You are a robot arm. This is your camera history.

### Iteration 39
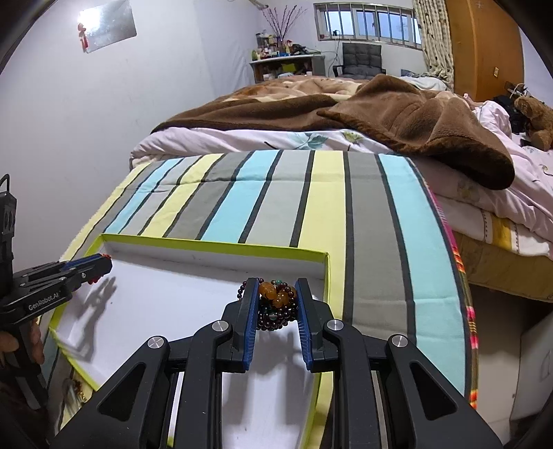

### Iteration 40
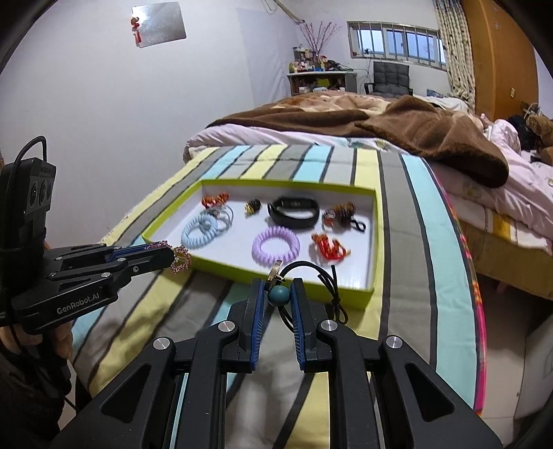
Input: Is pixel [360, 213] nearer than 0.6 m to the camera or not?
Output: Yes.
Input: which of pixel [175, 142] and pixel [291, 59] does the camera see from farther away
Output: Pixel [291, 59].
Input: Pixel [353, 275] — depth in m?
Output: ~0.198 m.
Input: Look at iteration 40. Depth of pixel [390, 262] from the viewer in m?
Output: ~0.200 m.
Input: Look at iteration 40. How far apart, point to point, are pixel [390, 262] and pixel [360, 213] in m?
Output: ~0.083 m.
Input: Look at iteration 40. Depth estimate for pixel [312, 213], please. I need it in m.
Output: ~0.277 m.
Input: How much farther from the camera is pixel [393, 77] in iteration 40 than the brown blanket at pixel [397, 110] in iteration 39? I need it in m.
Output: 1.202 m.
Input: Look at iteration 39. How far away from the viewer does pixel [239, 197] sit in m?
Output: ~0.261 m.
